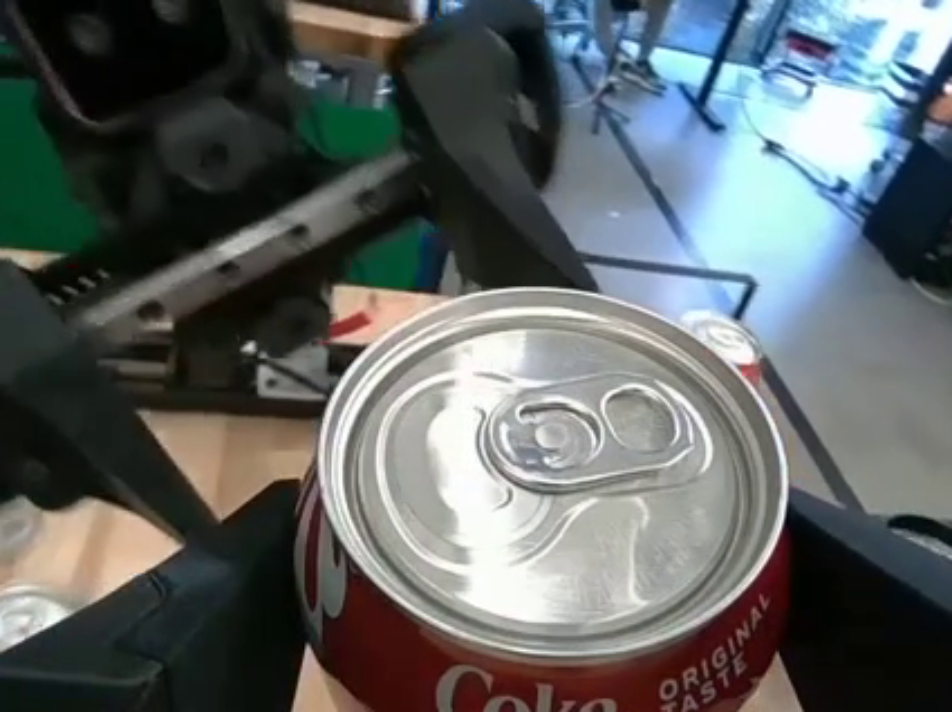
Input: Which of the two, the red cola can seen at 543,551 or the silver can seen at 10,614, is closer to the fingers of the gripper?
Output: red cola can
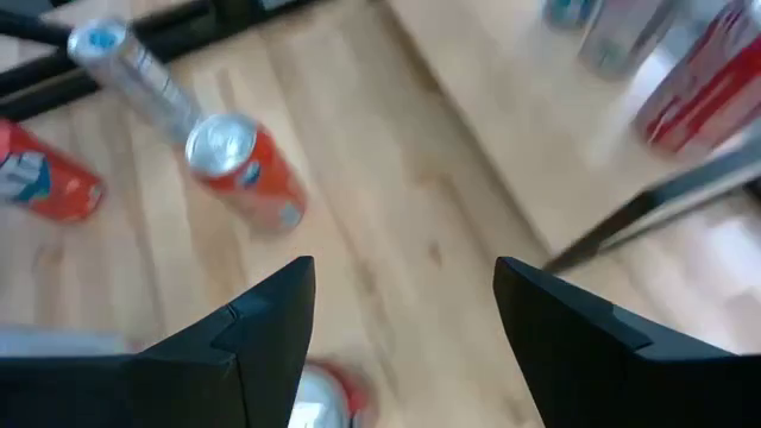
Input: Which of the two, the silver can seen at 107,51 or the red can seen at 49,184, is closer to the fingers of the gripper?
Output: silver can
